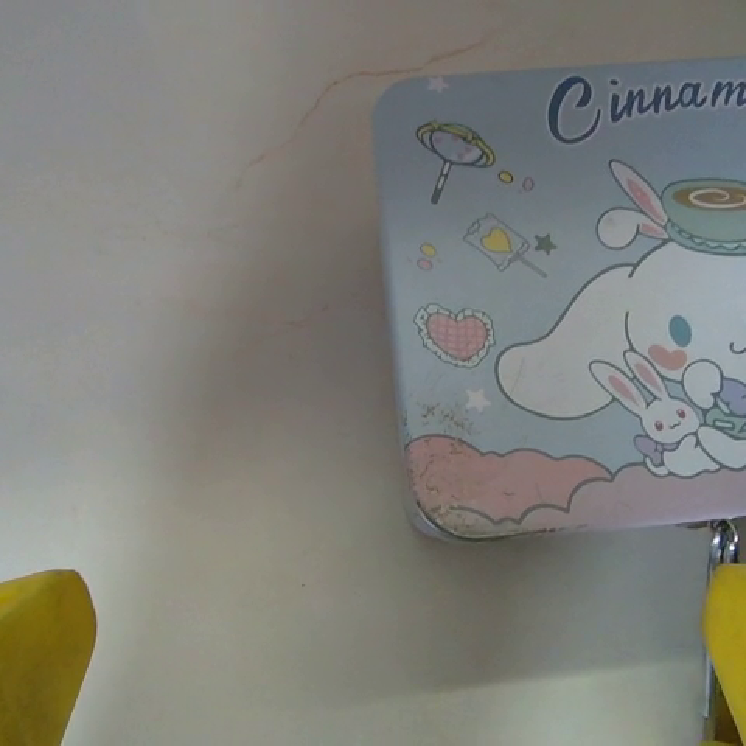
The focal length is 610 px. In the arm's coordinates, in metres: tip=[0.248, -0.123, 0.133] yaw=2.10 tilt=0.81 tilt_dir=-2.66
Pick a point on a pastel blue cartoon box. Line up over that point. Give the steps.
Pastel blue cartoon box: at (631, 255)
Where the gripper would land: (384, 590)
Error right in the image ≈ 0.063 m
Error up in the image ≈ 0.082 m
Image right, in the arm's axes = (cos(yaw), sin(yaw)) = (cos(2.10), sin(2.10)) = (-0.505, 0.863)
Image up, in the arm's axes = (-sin(yaw), cos(yaw)) = (-0.863, -0.505)
Move = error right * image right + error up * image up = 0.063 * (-0.505, 0.863) + 0.082 * (-0.863, -0.505) = (-0.103, 0.013) m
New position = tip + move = (0.248, -0.123) + (-0.103, 0.013) = (0.145, -0.110) m
Distance to move = sqrt((-0.103)^2 + 0.013^2) = 0.104 m
Lined up before the move (within 0.02 m)? 0.104 >= 0.02, so no
